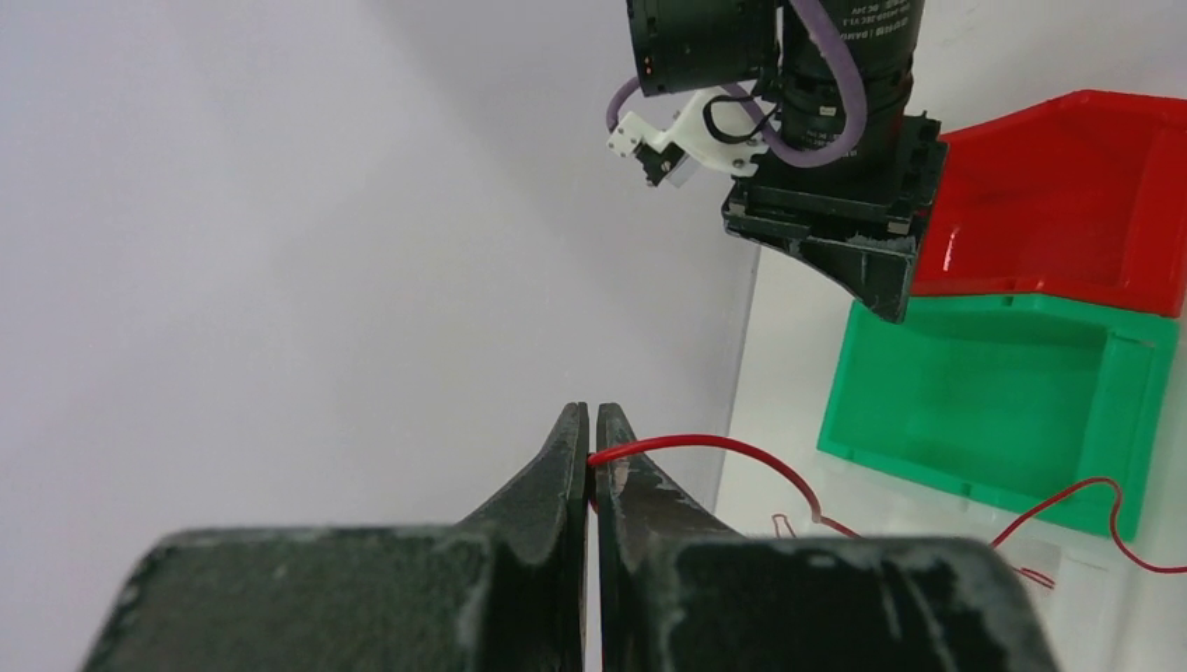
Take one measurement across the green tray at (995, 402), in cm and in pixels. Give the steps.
Real span ≈ 11.9 cm
Edge pixels: (974, 500), (1022, 296)
Span in pixels = sqrt((1022 - 974)^2 + (500 - 296)^2) = 210 px
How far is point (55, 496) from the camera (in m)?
0.479
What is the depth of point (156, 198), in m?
0.522
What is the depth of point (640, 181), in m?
0.714
